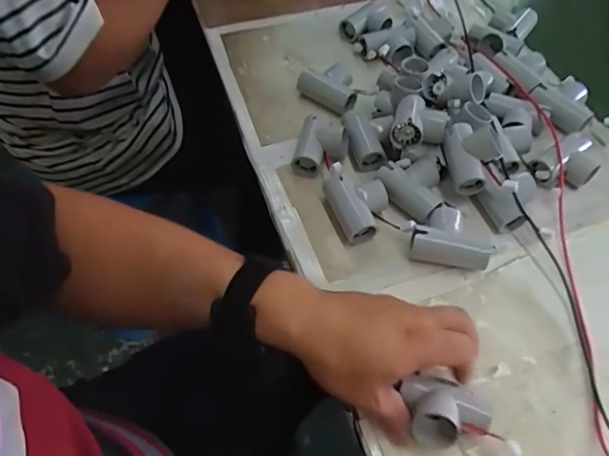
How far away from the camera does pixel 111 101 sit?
2.431 feet

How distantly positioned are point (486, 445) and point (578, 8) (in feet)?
4.130

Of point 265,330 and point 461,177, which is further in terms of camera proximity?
point 461,177

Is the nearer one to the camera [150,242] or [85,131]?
[150,242]

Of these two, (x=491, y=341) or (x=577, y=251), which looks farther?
(x=577, y=251)

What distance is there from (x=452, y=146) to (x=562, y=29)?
1013mm

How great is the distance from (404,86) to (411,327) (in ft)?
1.145

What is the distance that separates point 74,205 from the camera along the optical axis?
39.6 cm

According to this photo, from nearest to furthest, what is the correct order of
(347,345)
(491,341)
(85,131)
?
(347,345) < (491,341) < (85,131)

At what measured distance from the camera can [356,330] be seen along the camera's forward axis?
35.4 centimetres

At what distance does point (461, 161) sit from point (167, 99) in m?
0.529

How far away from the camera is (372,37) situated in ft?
2.334

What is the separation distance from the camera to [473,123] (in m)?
0.548

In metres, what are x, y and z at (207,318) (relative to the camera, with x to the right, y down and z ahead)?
(-0.074, 0.069, 0.376)

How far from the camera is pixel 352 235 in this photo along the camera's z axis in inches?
19.74

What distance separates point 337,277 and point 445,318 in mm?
133

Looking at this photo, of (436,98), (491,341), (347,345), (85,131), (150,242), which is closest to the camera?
(347,345)

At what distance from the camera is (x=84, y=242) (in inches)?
15.97

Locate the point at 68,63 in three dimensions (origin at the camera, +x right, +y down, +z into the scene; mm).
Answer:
(-296, -207, 617)

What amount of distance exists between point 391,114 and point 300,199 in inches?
5.84

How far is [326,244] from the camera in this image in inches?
20.89

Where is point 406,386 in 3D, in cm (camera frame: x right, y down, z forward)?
(8.3, 12.9, 39.9)

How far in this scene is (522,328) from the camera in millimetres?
461
